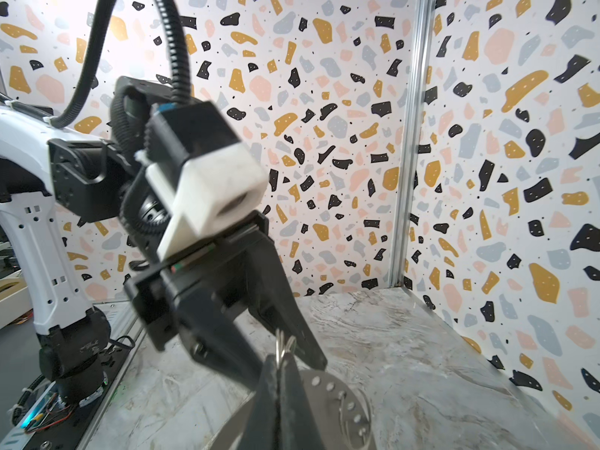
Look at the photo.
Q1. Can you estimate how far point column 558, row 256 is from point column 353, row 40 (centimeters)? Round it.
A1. approx. 62 cm

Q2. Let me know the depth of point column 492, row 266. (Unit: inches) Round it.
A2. approx. 22 in

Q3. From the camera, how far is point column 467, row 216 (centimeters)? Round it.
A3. approx. 60 cm

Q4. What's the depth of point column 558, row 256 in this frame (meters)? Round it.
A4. approx. 0.44 m

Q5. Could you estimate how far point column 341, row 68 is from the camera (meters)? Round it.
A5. approx. 0.69 m

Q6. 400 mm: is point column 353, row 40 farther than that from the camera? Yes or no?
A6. yes

